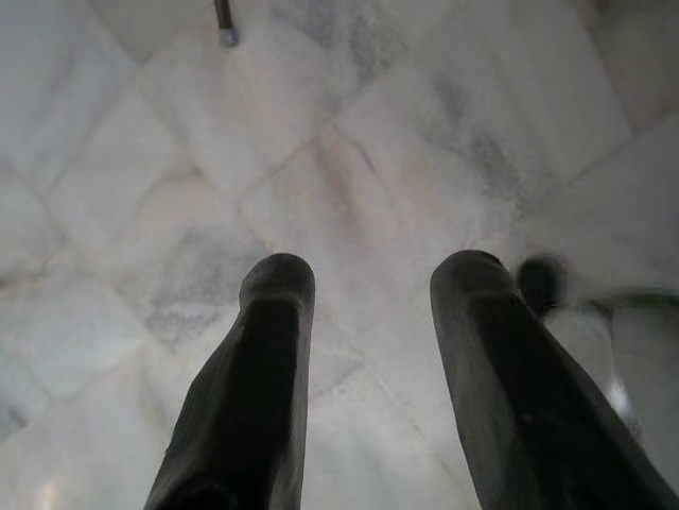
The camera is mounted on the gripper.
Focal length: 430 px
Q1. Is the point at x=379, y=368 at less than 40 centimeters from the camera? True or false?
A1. false

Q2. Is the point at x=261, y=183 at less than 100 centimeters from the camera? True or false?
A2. true

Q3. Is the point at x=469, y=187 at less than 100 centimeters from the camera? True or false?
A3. true

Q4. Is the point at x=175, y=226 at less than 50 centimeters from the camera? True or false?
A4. false

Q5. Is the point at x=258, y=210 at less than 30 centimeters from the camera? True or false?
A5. false

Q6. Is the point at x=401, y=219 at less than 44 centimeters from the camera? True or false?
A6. false

